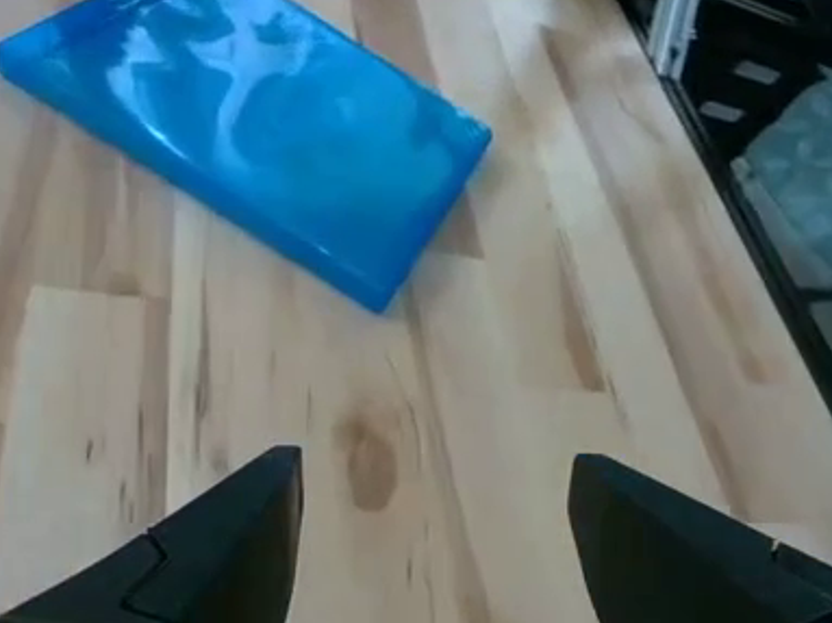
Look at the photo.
State whether the blue case near (187,64) appears left or right of the gripper.
left

How far must the jaws travel forward to reach the level of the blue case near (187,64)? Use mm. Leave out the unit.
222

I'm the arm. In my wrist camera, how far is the blue case near (187,64) above or below where I'm pointing? Use mm.
up 74

